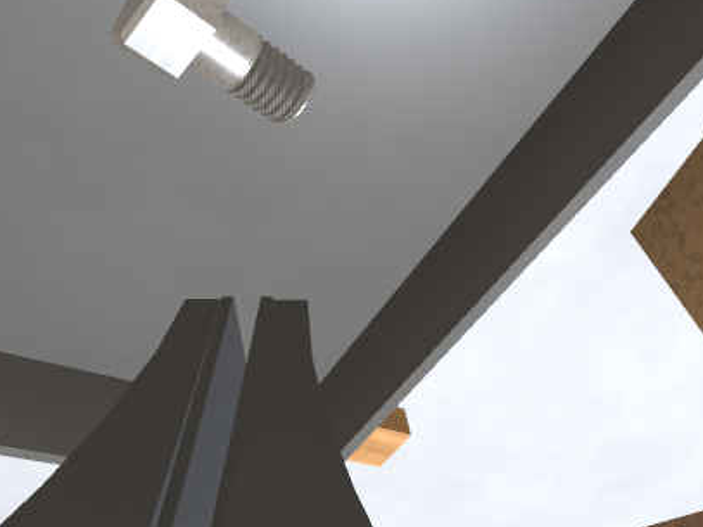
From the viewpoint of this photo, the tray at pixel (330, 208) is 0.215 metres away.
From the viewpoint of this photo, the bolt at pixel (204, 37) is 0.147 metres away.
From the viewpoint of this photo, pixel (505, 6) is 0.179 metres away.
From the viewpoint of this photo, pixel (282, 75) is 0.165 metres away.
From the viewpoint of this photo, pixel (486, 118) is 0.201 metres away.
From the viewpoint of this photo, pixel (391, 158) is 0.206 metres away.
